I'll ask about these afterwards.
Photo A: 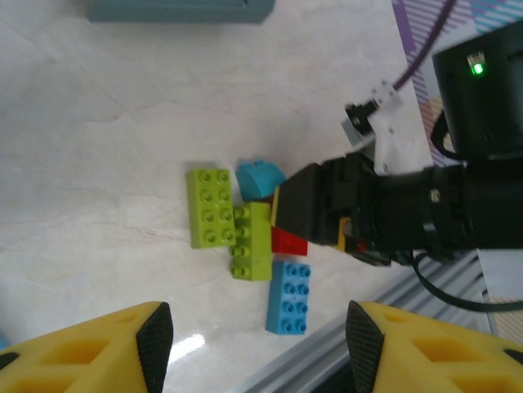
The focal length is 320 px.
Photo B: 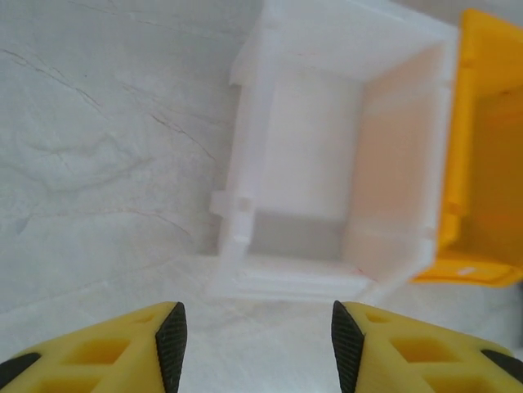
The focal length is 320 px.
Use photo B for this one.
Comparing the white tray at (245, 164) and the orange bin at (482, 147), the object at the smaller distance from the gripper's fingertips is the white tray.
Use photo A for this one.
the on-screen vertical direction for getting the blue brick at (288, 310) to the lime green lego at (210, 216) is up
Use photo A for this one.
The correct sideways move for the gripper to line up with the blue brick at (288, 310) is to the right.
